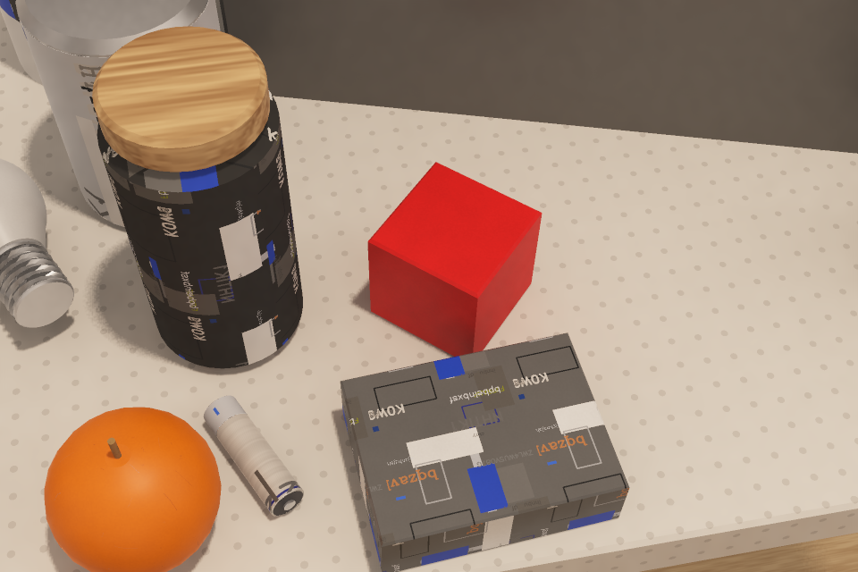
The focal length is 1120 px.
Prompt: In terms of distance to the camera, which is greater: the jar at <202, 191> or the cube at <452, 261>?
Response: the cube

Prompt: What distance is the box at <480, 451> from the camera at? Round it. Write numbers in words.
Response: forty centimetres

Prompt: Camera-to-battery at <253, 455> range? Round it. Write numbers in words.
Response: forty-two centimetres

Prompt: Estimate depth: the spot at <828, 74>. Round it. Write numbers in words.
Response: forty-nine centimetres

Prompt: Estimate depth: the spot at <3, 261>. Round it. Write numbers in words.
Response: forty-four centimetres

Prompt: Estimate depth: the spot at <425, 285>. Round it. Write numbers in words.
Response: forty-three centimetres

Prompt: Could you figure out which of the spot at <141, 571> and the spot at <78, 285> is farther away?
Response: the spot at <78, 285>

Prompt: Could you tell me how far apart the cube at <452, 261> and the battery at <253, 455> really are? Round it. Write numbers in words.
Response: ten centimetres

